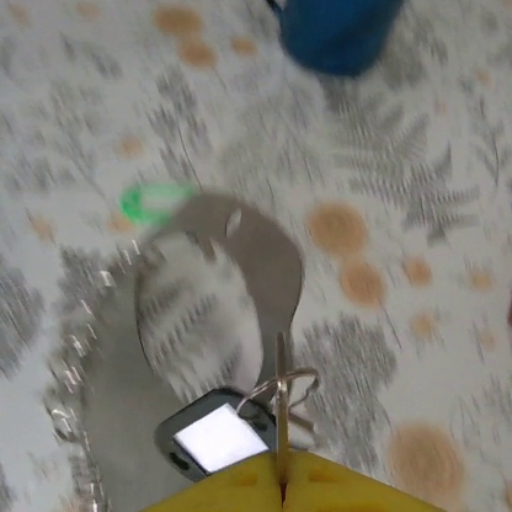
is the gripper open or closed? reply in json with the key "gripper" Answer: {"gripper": "closed"}
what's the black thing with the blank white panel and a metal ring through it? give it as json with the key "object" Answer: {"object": "key tag"}
Estimate the camera's range to the item seen at (155, 201). I need it in millimeters. Answer: 289mm
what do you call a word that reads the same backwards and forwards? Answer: it's called a palindrome.
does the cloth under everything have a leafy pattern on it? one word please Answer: yes
